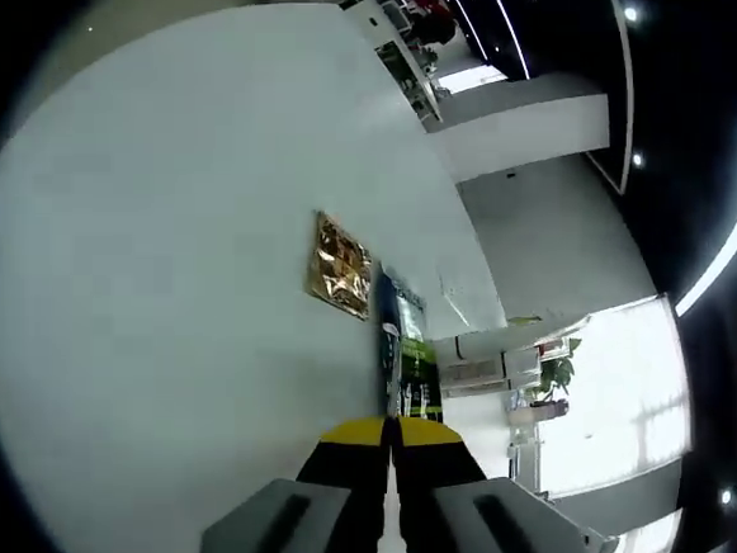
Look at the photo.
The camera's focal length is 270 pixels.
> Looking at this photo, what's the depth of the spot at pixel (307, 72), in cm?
24.7 centimeters or so.
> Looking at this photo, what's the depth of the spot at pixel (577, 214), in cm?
232.7 centimeters or so.
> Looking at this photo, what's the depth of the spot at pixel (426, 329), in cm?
33.9 centimeters or so.
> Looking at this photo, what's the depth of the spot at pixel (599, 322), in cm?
180.6 centimeters or so.
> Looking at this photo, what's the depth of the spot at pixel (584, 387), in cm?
165.7 centimeters or so.
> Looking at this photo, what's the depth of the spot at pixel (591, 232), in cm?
215.9 centimeters or so.
